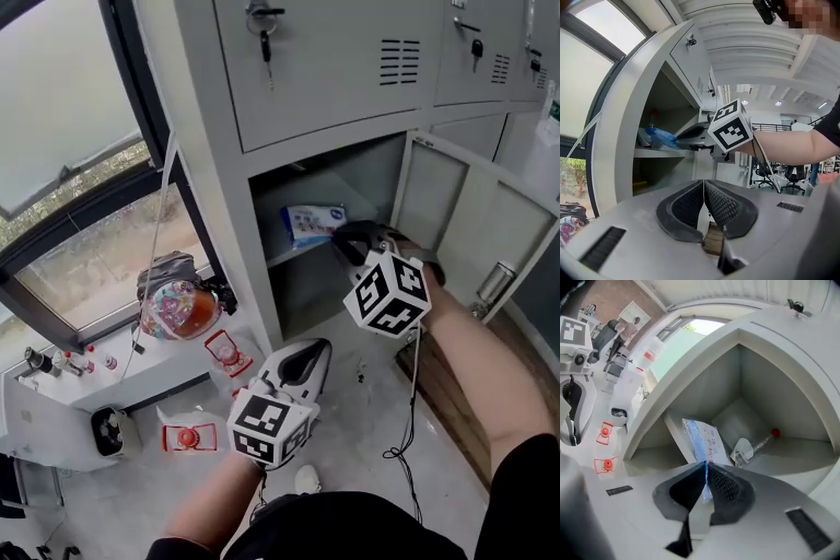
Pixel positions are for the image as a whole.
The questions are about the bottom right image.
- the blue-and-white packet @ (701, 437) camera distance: 120 mm
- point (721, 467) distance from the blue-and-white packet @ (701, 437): 51 mm
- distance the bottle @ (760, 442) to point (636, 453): 490 mm
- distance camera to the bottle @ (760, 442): 300 mm
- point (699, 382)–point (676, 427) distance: 120 mm
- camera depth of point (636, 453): 244 mm
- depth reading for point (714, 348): 103 mm
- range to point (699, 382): 196 mm
